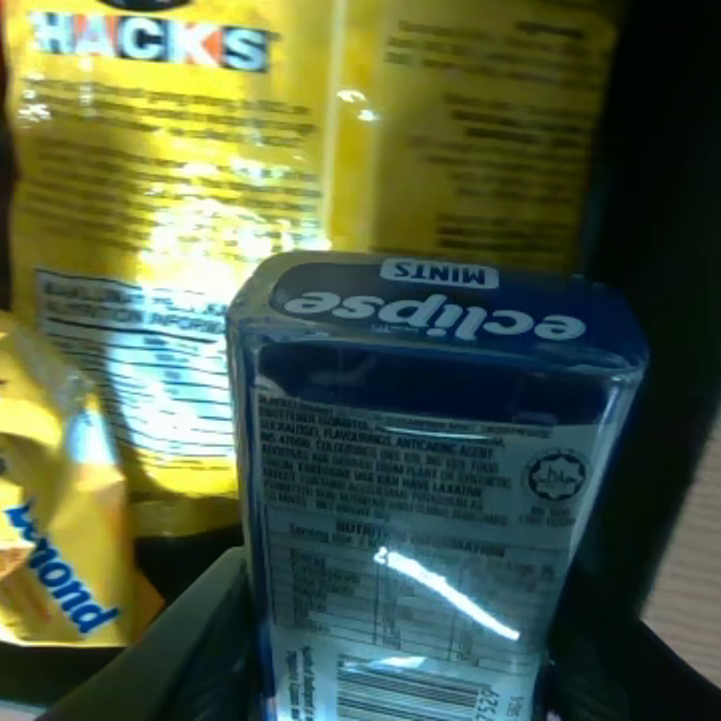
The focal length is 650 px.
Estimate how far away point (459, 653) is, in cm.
7.5
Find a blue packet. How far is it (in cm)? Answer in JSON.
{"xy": [435, 377], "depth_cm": 5.8}
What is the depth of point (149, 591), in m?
0.114
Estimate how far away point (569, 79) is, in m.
0.088
